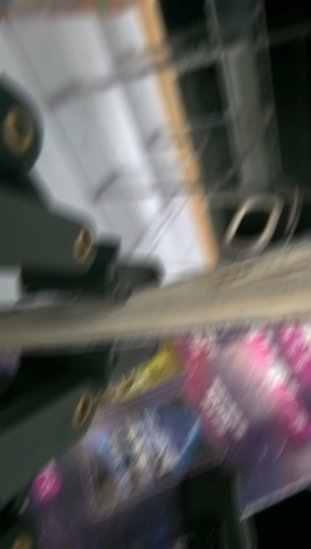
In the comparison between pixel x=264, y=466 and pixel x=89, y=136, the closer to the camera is pixel x=264, y=466.
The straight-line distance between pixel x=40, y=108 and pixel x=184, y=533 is 0.295 m.
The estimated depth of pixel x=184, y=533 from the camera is 0.177 m.
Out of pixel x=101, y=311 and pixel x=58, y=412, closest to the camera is pixel x=58, y=412.
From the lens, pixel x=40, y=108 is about 0.252 m away.
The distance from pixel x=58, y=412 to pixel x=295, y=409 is 0.171 m.
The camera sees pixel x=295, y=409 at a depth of 0.195 m.
